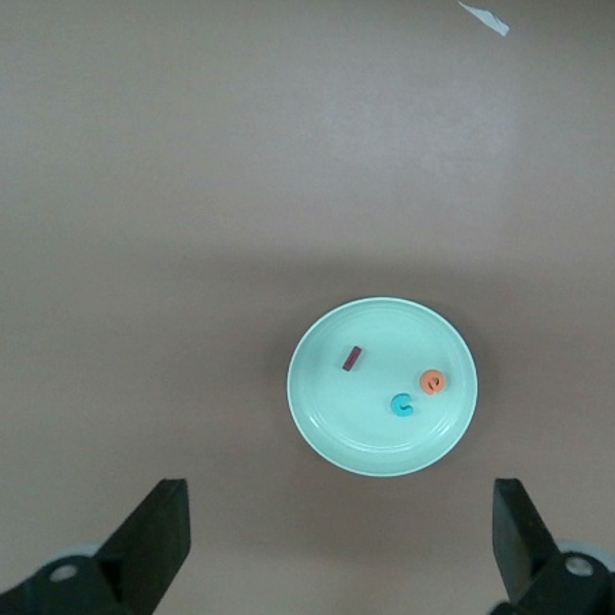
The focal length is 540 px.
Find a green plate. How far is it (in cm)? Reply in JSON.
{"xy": [346, 416], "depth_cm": 58.3}
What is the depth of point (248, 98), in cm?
52.7
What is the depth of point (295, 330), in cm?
57.0
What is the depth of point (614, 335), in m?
0.564
